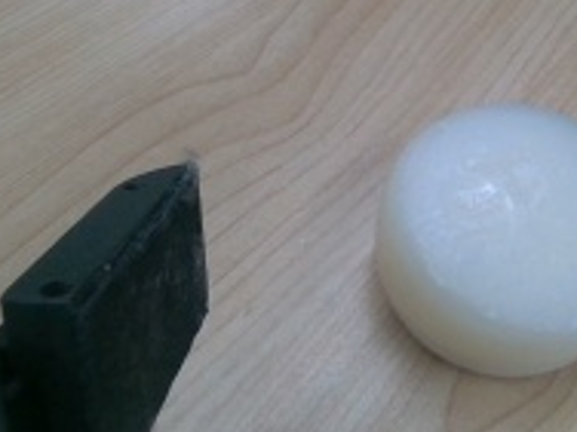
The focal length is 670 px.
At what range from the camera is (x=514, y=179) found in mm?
150

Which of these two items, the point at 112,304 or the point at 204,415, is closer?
the point at 112,304

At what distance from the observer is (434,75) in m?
0.212

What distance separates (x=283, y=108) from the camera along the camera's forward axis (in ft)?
0.685

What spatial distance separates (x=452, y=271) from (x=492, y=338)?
17 millimetres

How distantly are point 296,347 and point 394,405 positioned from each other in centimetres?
2.8

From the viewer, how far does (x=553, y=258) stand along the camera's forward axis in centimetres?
14.1

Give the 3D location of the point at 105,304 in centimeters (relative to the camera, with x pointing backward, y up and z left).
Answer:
(-7.3, -0.9, 1.9)

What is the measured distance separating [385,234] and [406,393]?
4.1cm

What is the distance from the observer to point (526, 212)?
0.146 m

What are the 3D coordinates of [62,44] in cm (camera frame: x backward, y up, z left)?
(-22.6, 5.7, 7.3)

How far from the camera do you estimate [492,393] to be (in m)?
0.163

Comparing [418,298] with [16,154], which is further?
[16,154]

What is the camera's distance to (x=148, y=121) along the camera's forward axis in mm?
209

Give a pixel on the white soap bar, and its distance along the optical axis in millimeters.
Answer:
[517, 237], 143 millimeters

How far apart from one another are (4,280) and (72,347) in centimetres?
12.8

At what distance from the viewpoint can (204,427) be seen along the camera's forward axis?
0.165 metres

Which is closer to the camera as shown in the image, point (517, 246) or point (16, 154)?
point (517, 246)
